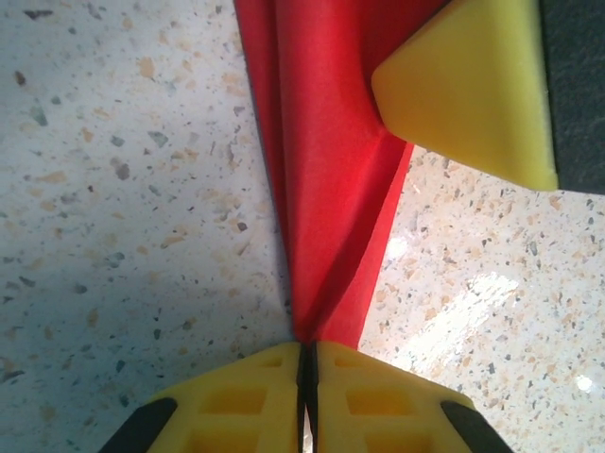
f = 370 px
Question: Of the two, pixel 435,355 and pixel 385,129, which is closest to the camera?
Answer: Pixel 385,129

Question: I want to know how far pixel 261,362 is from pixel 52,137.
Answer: 6.1 centimeters

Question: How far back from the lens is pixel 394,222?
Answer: 9.9 centimeters

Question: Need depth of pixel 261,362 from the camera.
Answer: 7.8 centimeters

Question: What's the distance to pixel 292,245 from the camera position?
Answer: 8.6 centimeters

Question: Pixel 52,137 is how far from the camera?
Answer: 6.9 centimeters

